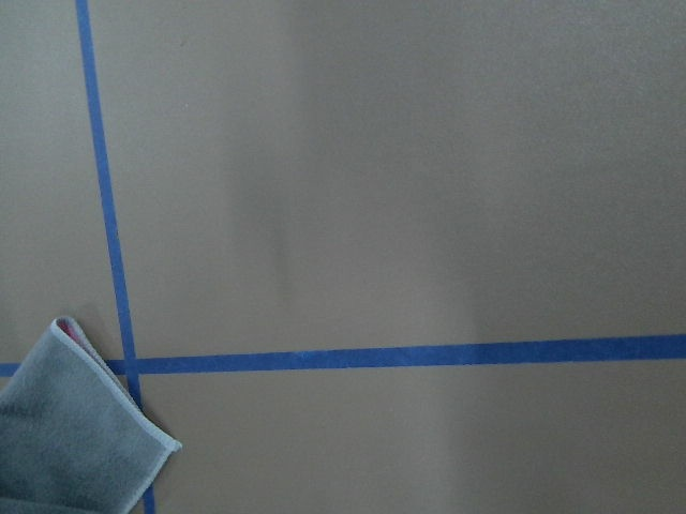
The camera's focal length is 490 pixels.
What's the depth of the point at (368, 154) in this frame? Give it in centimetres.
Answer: 25.0
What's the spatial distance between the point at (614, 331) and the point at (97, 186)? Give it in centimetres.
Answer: 30.8
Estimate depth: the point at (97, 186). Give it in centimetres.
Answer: 32.3
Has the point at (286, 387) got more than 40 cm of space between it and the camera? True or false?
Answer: false
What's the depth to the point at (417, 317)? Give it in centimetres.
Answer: 24.4
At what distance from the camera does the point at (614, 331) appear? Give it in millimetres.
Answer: 211
